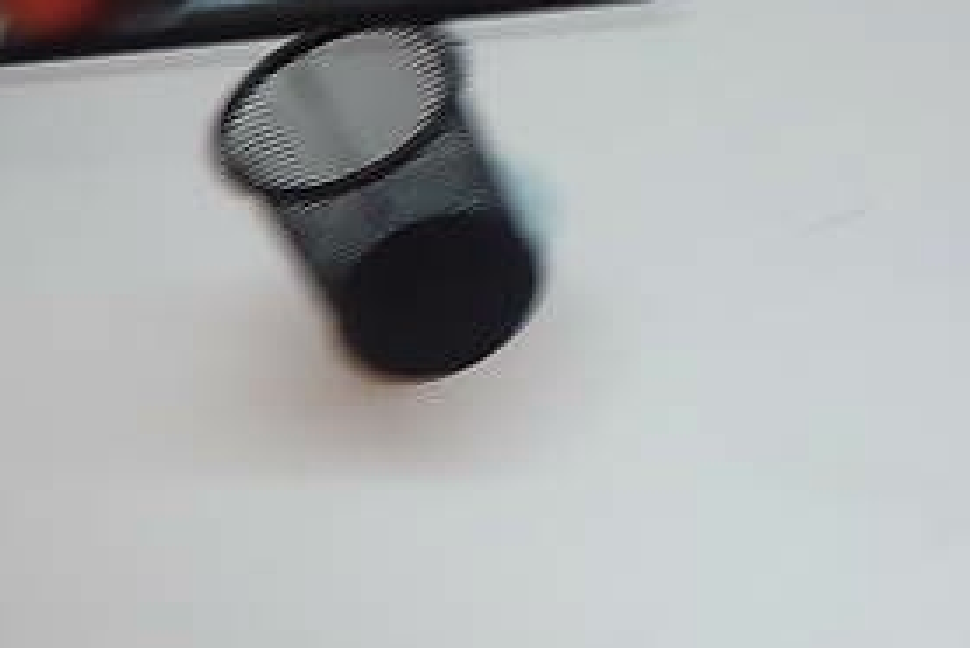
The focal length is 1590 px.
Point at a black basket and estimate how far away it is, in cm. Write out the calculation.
Position in the image: (376, 194)
Opposite edges: (292, 44), (503, 346)
Apparent size = √((503 − 292)² + (346 − 44)²) = 368 px
Actual size ≈ 12.9 cm
Distance from the camera = focal length × actual size ÷ apparent size = 1590 × 12.9 ÷ 368 = 55.7 cm
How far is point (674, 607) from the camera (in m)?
0.47
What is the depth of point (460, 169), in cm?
52.5
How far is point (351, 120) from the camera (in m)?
0.57
